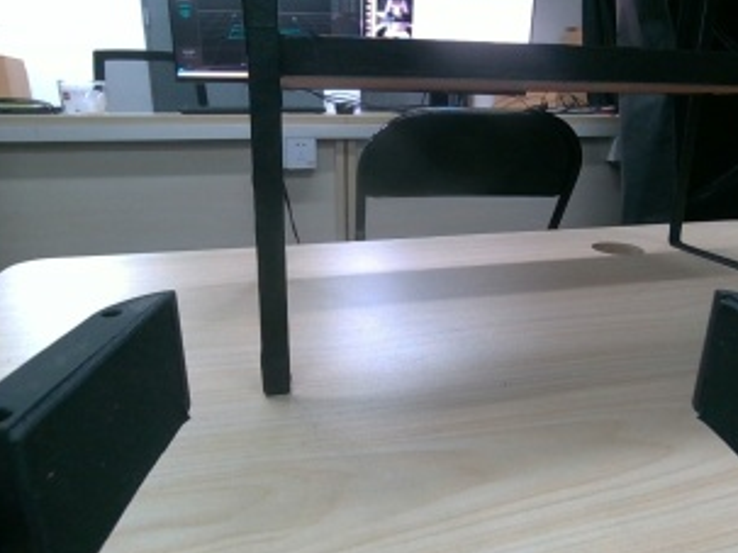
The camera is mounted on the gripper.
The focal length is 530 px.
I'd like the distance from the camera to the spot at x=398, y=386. About 10.7 inches
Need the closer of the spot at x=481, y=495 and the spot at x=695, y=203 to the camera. The spot at x=481, y=495
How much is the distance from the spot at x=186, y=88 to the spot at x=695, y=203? About 74.9 inches
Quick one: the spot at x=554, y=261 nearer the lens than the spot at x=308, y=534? Nope
